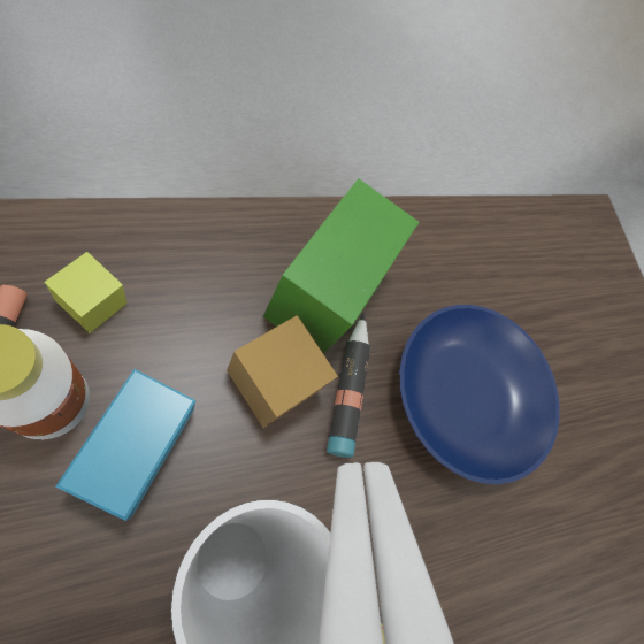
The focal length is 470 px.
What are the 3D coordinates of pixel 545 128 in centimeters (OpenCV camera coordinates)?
(70.9, -61.4, 150.5)

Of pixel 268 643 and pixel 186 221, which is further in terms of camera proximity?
pixel 186 221

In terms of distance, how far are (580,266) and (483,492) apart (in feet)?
0.772

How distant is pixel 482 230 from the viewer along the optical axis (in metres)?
0.419

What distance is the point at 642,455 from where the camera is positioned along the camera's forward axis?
384 mm

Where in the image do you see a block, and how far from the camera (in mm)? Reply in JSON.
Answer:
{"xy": [128, 445], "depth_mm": 250}

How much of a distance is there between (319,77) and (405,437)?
4.043 feet

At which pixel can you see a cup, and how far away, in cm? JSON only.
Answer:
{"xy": [253, 579], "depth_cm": 27.3}

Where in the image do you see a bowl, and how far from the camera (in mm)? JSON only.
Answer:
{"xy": [480, 393], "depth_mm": 357}

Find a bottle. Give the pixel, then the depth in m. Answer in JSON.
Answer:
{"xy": [38, 385], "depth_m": 0.211}

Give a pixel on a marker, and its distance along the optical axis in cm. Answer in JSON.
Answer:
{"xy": [350, 393], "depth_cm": 31.4}

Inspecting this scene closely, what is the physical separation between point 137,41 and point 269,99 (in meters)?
0.346

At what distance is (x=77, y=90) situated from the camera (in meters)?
1.083

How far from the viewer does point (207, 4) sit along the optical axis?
1.283m

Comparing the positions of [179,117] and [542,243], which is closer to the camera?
[542,243]

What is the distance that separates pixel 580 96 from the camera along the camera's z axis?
161.5 centimetres

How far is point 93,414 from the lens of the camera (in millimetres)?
283

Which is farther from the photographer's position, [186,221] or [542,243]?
[542,243]

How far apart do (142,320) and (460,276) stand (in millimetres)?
250

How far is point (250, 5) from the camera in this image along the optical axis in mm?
1326

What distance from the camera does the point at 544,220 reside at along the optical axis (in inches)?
17.52

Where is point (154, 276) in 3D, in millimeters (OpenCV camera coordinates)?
(-113, -31, 322)

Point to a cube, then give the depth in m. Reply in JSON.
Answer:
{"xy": [280, 370], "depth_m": 0.277}
